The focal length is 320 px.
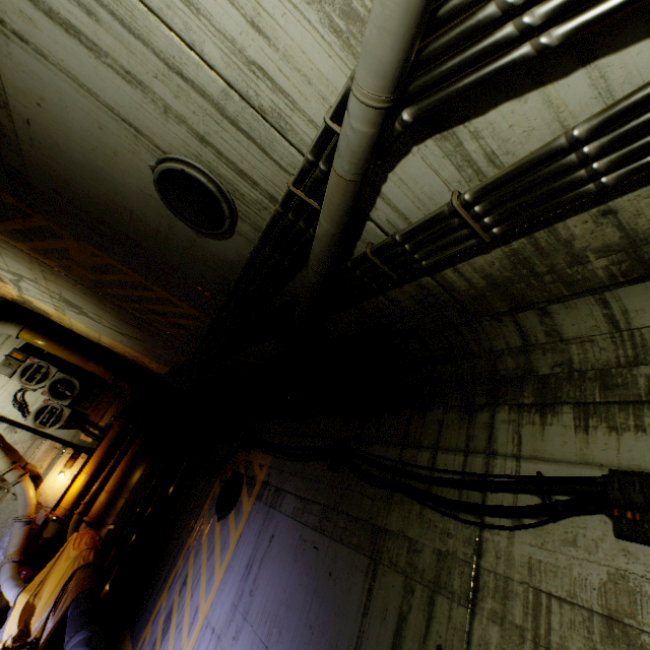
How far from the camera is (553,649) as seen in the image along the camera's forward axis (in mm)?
1911

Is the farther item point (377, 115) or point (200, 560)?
point (200, 560)

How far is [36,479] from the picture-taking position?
376 inches

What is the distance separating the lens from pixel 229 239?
3523mm

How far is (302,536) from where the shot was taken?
4055 millimetres

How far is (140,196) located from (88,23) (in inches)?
59.8

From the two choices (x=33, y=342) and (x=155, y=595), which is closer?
(x=155, y=595)

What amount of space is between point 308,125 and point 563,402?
112 inches

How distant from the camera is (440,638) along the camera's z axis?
2367 millimetres

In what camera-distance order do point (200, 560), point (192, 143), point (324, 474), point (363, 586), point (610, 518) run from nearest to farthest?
point (610, 518)
point (192, 143)
point (363, 586)
point (324, 474)
point (200, 560)

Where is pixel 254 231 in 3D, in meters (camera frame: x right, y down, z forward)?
(-0.71, -0.94, 3.26)

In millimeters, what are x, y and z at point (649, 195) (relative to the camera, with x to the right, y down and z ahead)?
(1808, -721, 1811)

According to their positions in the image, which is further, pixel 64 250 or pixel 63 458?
pixel 63 458

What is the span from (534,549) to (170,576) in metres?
6.81

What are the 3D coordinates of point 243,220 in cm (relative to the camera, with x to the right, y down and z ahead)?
(-80, -102, 319)

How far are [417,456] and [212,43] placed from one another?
3.76 m

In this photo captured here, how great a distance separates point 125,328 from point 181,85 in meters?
7.38

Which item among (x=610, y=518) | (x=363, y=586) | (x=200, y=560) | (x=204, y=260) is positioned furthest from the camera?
(x=200, y=560)

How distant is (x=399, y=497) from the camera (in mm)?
3289

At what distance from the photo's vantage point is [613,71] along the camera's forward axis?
57.5 inches

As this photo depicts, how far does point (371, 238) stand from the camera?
2.79 meters

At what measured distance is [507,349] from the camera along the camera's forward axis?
3.15 m

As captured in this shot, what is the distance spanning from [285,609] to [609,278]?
447cm
